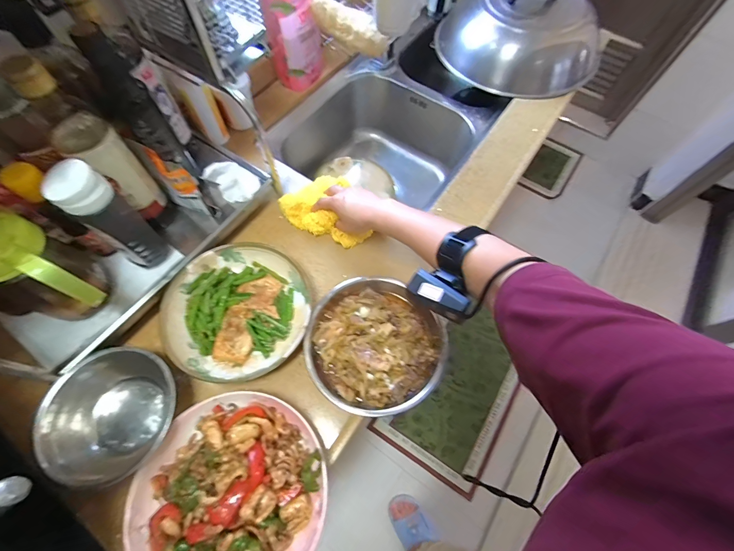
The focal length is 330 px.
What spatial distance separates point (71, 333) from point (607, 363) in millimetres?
581

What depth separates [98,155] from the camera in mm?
378

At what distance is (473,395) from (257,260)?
0.98 m

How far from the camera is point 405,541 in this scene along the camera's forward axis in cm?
94.4

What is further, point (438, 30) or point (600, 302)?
point (438, 30)

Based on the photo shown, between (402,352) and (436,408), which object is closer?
(402,352)

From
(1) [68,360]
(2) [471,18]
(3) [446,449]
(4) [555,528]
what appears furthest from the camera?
(3) [446,449]

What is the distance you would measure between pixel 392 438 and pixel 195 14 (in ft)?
3.73

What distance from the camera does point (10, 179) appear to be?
352 millimetres

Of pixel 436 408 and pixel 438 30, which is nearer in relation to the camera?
pixel 438 30

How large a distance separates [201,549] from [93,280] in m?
0.34

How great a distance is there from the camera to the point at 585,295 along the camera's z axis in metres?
0.25

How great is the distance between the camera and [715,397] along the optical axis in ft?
0.52

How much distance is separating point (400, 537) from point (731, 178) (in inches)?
77.54

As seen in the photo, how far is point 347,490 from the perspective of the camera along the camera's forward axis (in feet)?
3.39

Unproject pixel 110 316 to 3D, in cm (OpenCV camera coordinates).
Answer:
(-34.9, 5.6, 45.0)

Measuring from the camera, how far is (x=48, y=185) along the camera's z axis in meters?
0.35

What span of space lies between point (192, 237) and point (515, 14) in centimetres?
77.8

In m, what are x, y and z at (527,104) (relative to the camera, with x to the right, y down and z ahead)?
(0.339, -0.360, 0.699)

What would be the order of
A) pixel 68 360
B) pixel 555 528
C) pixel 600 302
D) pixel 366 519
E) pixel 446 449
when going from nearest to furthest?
pixel 555 528 < pixel 600 302 < pixel 68 360 < pixel 366 519 < pixel 446 449

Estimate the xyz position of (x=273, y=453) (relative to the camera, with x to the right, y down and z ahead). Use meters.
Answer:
(-0.109, 0.207, 0.385)

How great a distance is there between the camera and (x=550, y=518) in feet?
0.69

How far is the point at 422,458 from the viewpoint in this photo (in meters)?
1.08
